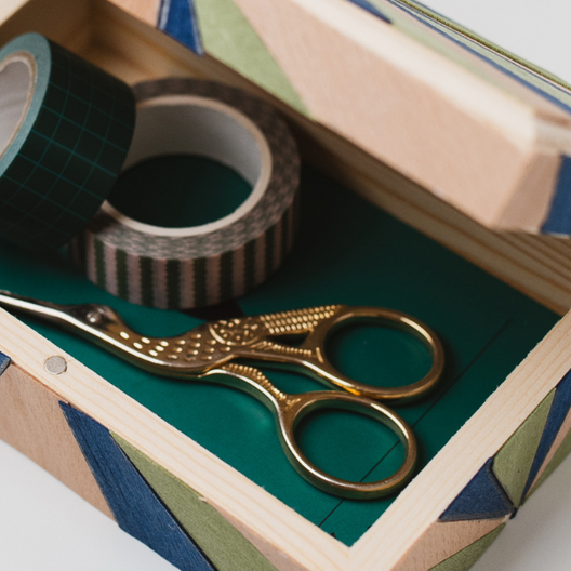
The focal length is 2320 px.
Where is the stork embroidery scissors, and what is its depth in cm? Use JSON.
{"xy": [265, 345], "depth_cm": 42.6}
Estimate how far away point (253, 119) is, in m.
0.452
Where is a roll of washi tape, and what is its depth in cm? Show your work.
Location: (220, 239)
Edge pixels: (146, 304), (253, 97)
Span in pixels = √((253 - 146)² + (304 - 97)²) = 233 px
True span ≈ 4.4 cm
Distance from the camera = focal length · true span / span in pixels = 2320 · 4.4 / 233 = 43.8 cm
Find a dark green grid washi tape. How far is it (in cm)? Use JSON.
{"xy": [36, 143], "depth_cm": 42.9}
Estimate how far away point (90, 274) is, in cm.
44.6
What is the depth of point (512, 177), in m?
0.331
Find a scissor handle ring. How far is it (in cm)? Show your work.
Location: (326, 479)
Edge pixels: (277, 410), (412, 474)
Span in pixels = √((412 - 277)² + (474 - 410)²) = 149 px
True span ≈ 2.7 cm
Distance from the camera = focal length · true span / span in pixels = 2320 · 2.7 / 149 = 42.0 cm
